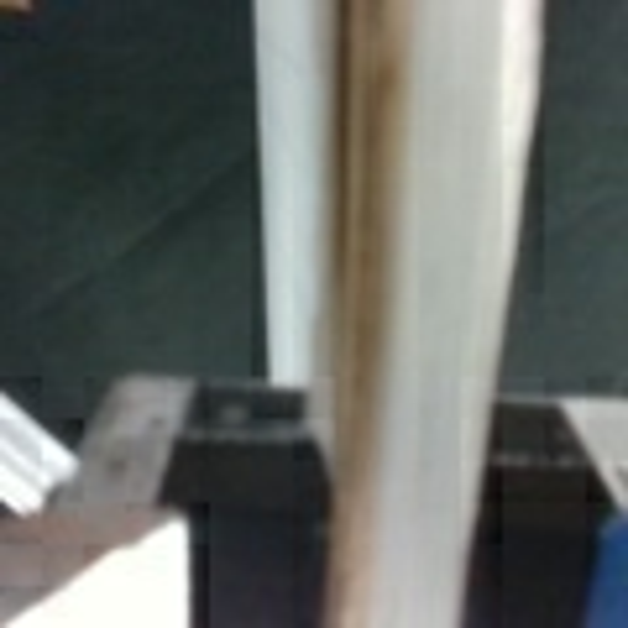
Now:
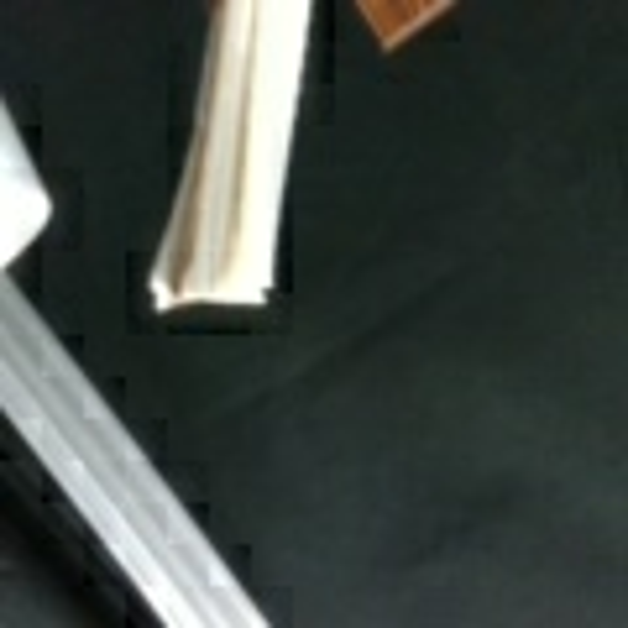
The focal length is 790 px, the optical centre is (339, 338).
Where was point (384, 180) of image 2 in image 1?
[179, 57]
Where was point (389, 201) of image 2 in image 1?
[188, 79]
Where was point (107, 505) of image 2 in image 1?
out of view
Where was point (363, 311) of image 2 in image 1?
[178, 193]
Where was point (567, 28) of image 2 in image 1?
out of view
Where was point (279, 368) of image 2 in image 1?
[102, 257]
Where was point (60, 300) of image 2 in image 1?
out of view
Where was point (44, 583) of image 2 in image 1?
out of view
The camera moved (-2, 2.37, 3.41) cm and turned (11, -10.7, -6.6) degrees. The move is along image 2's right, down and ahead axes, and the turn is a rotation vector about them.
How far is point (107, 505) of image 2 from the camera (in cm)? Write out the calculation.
In image 1: out of view, so can't triangulate
Depth by eye ≈ 52.4 cm
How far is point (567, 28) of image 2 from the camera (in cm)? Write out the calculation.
In image 1: out of view, so can't triangulate
Depth by eye ≈ 55.9 cm
